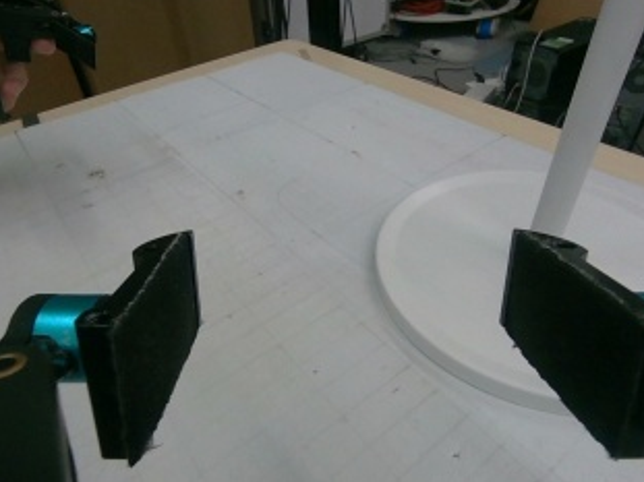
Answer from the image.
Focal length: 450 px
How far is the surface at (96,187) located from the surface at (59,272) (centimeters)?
roughly 11.7 cm
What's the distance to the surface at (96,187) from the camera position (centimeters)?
It's about 41.3 cm away.
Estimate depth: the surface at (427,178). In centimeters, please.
It's about 39.1 cm away.
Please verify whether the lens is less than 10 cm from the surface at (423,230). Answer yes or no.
No.
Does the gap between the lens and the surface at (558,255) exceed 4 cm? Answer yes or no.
Yes.
